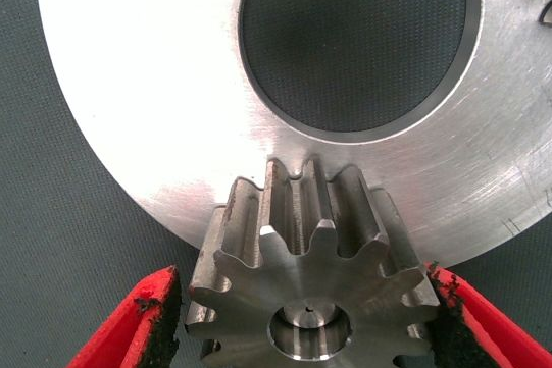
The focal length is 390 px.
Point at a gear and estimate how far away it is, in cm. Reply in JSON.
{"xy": [308, 301], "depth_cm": 7.7}
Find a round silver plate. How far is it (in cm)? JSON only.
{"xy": [488, 155], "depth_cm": 9.6}
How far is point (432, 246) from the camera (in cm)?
10.8
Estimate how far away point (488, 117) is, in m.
0.093
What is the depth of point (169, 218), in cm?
10.6
